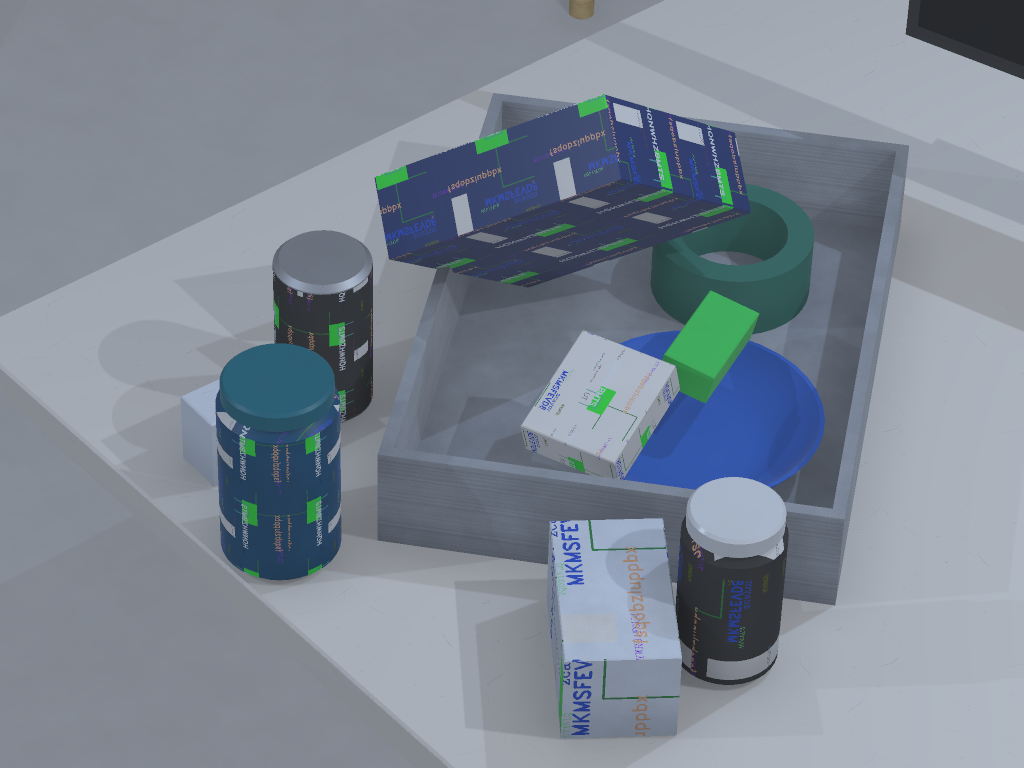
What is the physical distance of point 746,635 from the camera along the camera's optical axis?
7.646 ft

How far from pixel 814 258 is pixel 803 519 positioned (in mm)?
357

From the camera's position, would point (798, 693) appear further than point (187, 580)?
No

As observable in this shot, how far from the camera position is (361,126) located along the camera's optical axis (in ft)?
13.18

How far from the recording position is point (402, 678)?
2363 mm

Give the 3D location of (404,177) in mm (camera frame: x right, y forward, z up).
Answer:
(-72, 2511, 137)

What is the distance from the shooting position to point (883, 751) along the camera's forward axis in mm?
2324

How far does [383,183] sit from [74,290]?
0.869ft

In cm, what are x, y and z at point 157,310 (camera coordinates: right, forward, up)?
(-24.7, 263.4, 5.1)

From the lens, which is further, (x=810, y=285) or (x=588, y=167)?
(x=810, y=285)

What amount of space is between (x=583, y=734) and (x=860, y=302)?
472mm

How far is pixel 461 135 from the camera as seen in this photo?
2796 millimetres

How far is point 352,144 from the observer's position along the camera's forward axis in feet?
13.10

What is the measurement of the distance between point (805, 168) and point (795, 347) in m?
0.15

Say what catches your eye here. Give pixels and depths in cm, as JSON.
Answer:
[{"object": "jar", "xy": [731, 580], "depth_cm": 229.9}]

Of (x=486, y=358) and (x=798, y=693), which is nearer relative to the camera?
(x=798, y=693)

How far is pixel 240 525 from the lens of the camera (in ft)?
7.88

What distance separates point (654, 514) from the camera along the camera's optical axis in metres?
2.40
